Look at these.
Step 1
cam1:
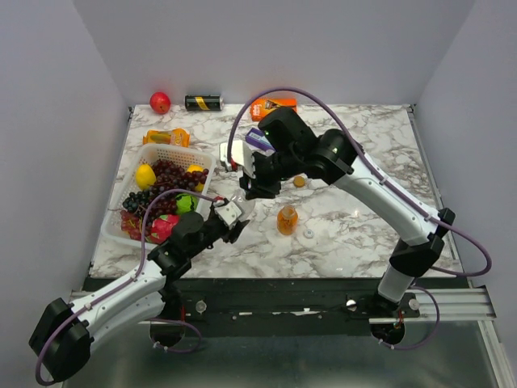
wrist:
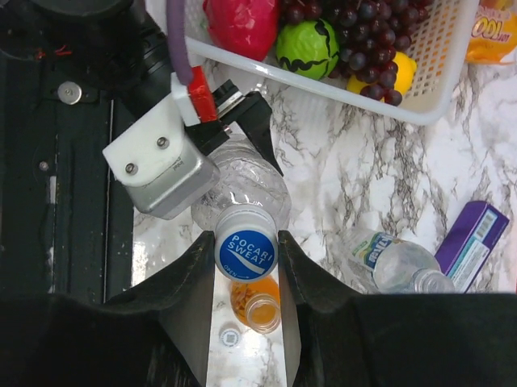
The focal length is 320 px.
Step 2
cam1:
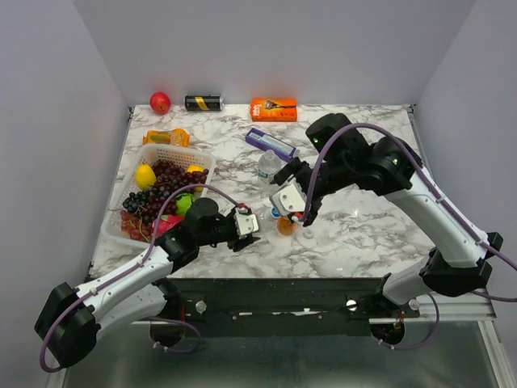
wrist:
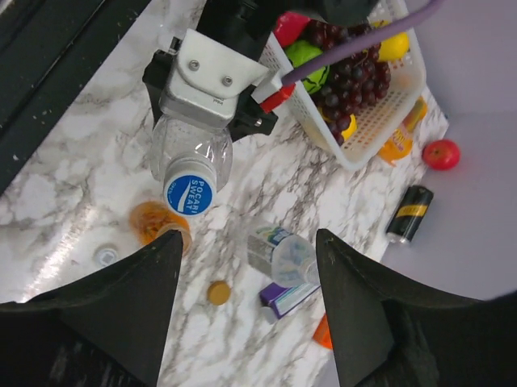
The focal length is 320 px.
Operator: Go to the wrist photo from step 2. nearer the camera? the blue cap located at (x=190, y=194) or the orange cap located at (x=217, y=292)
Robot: That would be the blue cap.
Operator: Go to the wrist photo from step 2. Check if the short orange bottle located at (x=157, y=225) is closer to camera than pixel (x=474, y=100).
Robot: Yes.
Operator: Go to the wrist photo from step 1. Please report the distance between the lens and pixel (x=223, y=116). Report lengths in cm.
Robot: Somewhere near 20.0 centimetres.
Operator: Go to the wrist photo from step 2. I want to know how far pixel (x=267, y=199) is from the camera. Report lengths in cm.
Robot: Around 56.5 centimetres.
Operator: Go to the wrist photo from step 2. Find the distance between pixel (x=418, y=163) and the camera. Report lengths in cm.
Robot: It's roughly 79.7 centimetres from the lens.
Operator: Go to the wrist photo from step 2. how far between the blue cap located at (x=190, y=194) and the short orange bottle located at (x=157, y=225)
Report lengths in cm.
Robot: It's about 22.0 centimetres.
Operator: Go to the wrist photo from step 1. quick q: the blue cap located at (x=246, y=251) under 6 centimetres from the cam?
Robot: No.
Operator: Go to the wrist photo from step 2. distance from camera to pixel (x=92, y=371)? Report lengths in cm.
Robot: Roughly 7.2 centimetres from the viewpoint.
